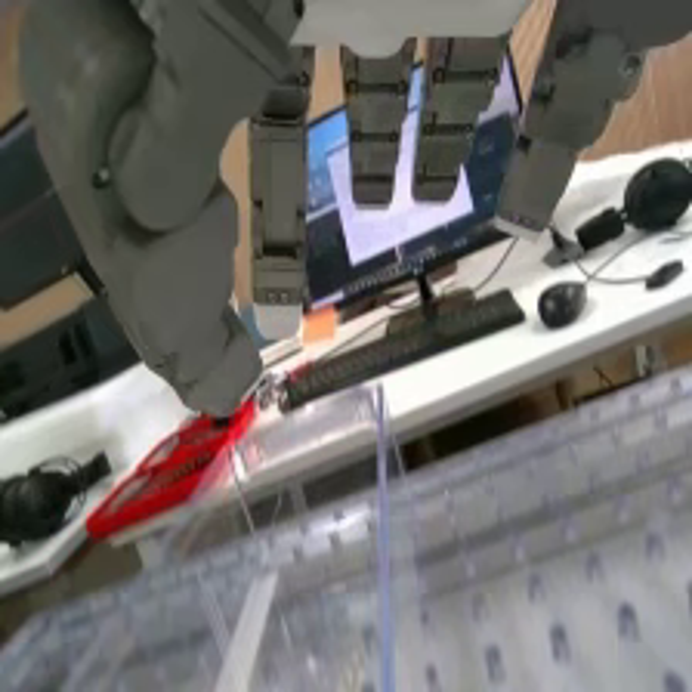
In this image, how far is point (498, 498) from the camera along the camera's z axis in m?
0.238

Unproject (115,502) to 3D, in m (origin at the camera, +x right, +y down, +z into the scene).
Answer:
(-0.365, 0.184, 0.653)

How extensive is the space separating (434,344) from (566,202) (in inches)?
17.24

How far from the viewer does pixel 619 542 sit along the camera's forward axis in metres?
0.183

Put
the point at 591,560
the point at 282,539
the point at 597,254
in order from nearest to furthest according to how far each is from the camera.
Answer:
1. the point at 591,560
2. the point at 282,539
3. the point at 597,254

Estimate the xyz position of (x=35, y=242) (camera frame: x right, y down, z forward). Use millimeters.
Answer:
(-824, -201, 1097)

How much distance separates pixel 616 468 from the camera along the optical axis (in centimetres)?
22.1

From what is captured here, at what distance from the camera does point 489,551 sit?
0.208 m

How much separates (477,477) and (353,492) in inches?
3.05

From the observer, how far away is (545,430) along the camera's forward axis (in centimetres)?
27.3

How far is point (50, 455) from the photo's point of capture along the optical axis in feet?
2.921

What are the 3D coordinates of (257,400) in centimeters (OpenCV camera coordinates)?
(-19.4, 8.8, 88.7)

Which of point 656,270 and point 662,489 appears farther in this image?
point 656,270

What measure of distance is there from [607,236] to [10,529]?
44.81 inches

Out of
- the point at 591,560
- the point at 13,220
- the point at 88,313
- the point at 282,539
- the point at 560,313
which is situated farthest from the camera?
the point at 13,220

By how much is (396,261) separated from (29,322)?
1936 mm

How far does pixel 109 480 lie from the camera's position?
839mm

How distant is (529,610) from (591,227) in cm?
83.8

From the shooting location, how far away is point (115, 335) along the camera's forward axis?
986mm

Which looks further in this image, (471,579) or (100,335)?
(100,335)

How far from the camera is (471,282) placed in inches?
41.04

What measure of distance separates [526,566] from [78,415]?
931mm
